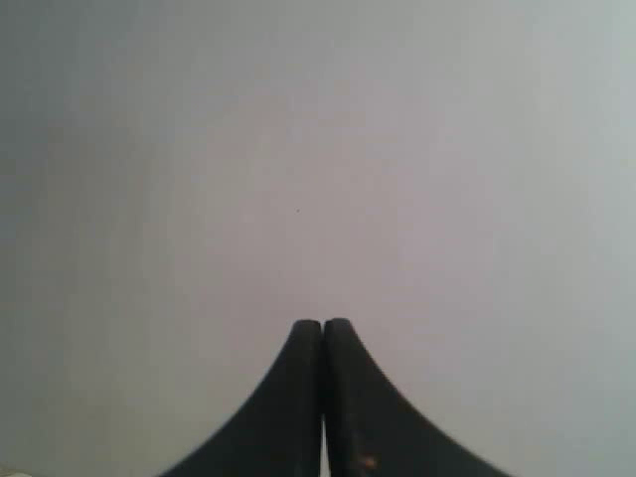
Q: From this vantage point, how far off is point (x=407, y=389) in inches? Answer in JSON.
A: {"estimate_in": 30.4}
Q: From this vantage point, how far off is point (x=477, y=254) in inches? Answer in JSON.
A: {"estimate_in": 28.9}
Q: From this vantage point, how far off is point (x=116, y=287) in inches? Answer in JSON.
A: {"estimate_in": 32.9}
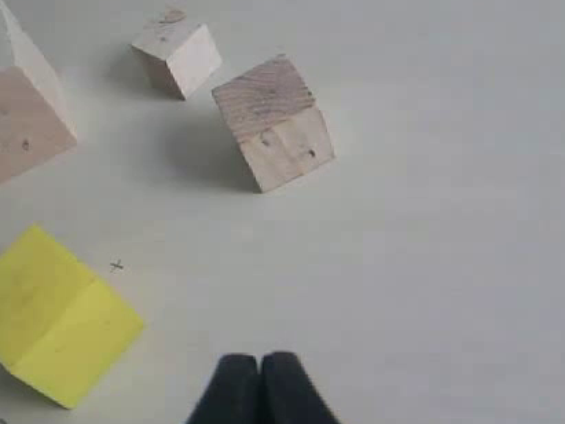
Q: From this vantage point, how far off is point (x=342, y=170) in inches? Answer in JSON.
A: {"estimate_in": 15.9}
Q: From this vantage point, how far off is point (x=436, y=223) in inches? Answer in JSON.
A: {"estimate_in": 14.5}
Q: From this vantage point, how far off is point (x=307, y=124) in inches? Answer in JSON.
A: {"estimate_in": 14.7}
